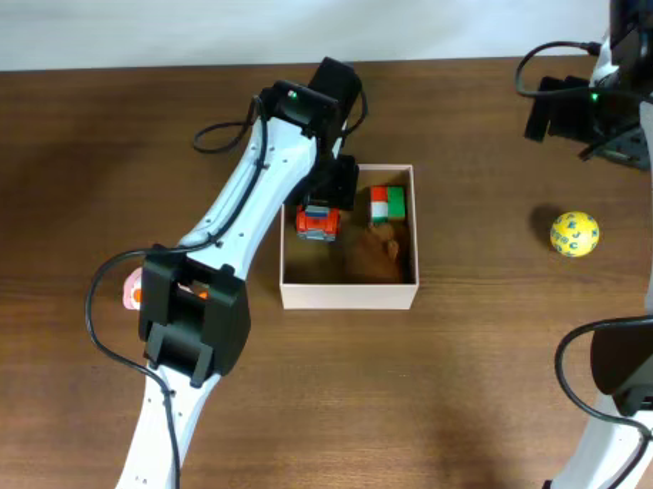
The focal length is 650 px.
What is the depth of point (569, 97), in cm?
68.1
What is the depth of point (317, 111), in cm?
65.3
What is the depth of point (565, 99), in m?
0.681
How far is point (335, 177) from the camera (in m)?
0.829
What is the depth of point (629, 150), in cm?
67.4
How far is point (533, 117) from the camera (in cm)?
70.5
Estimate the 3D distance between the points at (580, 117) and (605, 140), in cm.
3.4
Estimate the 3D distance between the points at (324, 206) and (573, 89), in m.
0.326
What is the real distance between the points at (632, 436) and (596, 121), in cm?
30.2
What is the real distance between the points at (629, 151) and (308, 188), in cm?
36.2
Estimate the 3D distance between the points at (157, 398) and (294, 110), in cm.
31.3
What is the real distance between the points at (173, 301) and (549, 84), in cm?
45.8
